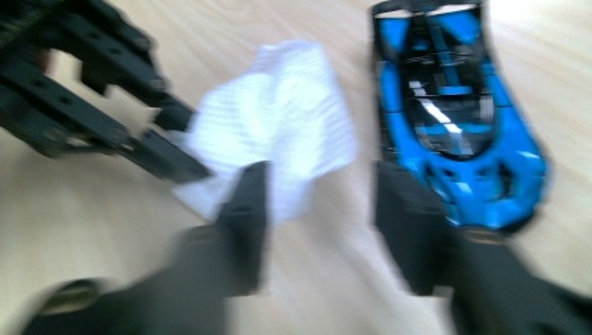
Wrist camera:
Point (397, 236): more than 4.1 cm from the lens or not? yes
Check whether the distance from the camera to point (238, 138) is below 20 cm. yes
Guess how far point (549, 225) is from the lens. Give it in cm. around 13.7 cm
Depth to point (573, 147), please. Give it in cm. around 15.7 cm
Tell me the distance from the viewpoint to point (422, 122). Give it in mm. around 147 mm
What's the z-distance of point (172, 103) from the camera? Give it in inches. around 6.1 in
